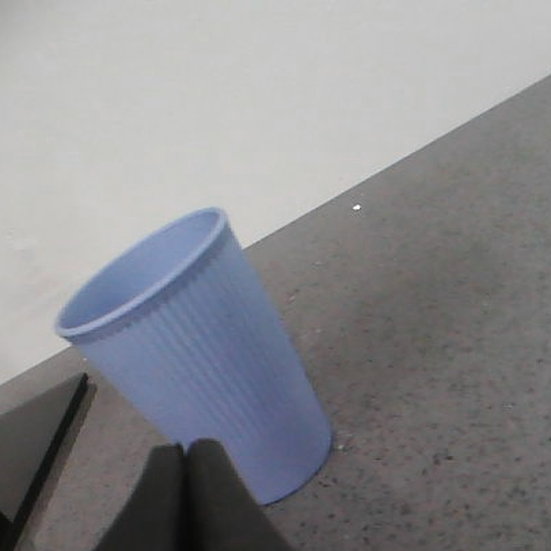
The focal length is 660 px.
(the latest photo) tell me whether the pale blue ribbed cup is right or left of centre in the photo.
left
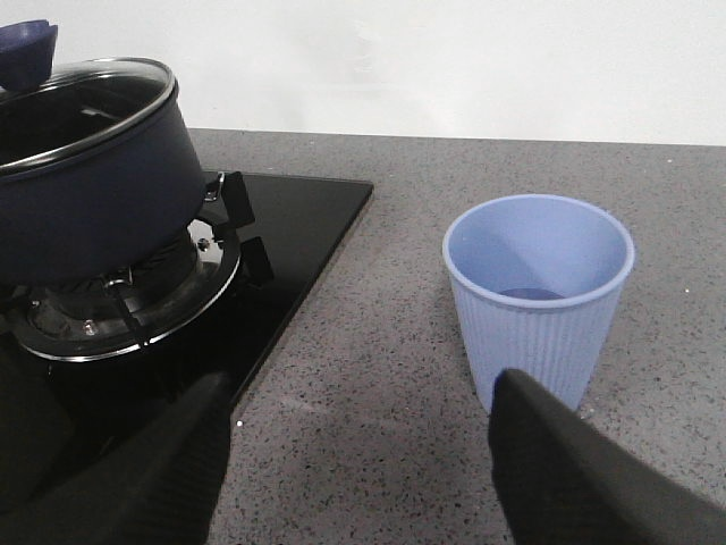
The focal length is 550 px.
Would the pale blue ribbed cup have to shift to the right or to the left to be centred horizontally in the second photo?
left
